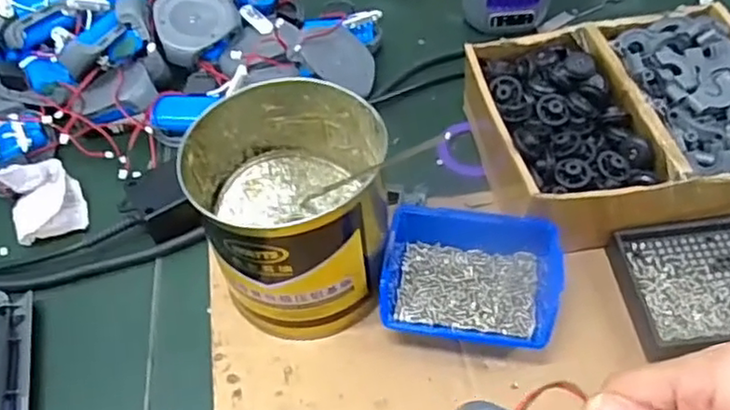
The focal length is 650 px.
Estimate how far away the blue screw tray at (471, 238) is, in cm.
43.2
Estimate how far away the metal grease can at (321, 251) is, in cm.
42.8
